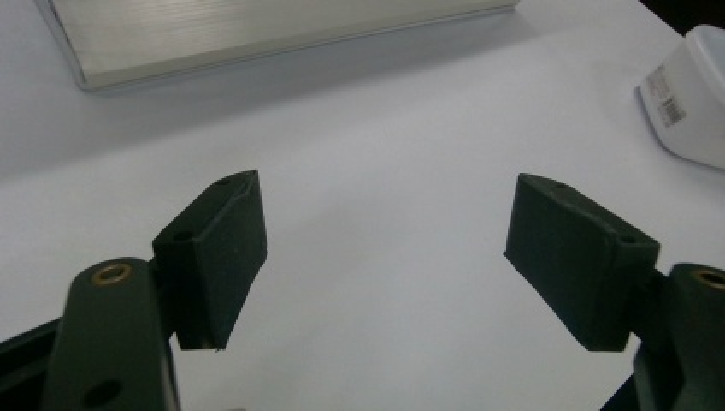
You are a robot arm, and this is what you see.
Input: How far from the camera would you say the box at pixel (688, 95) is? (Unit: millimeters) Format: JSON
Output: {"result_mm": 316}
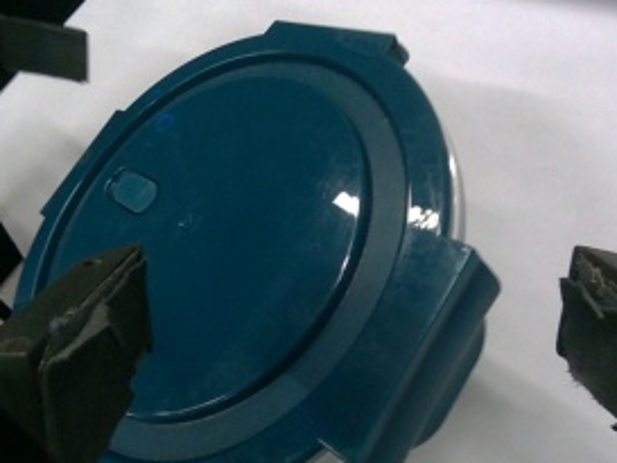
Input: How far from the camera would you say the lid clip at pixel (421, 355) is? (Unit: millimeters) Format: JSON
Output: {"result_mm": 98}
